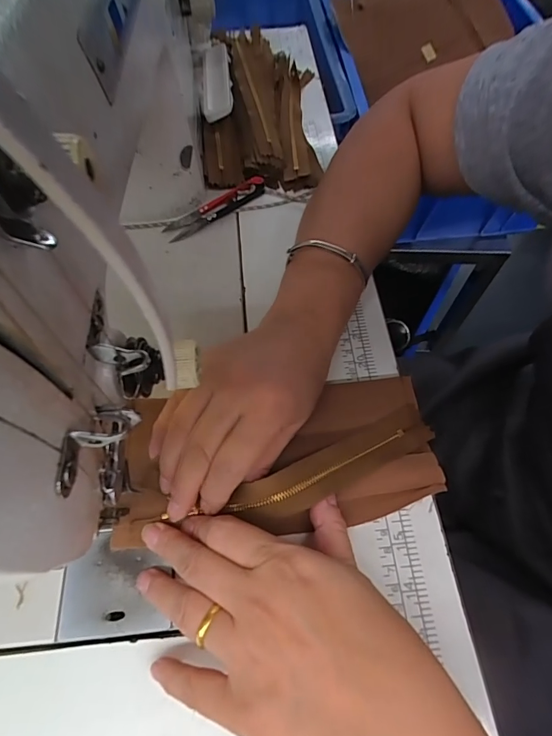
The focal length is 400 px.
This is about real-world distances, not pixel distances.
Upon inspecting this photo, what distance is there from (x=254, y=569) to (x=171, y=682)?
70 millimetres

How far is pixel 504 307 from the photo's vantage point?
106.5 cm

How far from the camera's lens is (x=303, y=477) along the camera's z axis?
0.247 m

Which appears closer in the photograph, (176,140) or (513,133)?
(513,133)

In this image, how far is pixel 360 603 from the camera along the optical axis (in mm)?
187

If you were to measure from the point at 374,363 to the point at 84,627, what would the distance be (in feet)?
0.822

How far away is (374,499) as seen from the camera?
255 millimetres

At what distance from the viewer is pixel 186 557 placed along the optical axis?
0.694ft

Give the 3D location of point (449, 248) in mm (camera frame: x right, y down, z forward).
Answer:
(313, -217, 727)

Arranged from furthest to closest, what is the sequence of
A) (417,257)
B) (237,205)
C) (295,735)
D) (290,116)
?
1. (417,257)
2. (290,116)
3. (237,205)
4. (295,735)

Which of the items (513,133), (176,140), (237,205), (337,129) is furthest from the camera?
(337,129)

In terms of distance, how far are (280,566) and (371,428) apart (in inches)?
4.65

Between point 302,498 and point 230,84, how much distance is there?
1.330ft

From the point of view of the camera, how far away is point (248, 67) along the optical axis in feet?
1.436

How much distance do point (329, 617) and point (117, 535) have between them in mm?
139

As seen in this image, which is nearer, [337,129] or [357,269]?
[357,269]

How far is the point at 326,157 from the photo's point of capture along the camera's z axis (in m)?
0.665

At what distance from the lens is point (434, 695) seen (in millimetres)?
163

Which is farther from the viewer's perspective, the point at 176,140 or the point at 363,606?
the point at 176,140

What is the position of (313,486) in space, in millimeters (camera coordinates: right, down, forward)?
(23, 73, 247)

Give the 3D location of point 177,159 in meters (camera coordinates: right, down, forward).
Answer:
(-0.081, -0.173, 0.334)

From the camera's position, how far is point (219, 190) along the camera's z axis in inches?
15.31

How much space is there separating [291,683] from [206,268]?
0.972ft
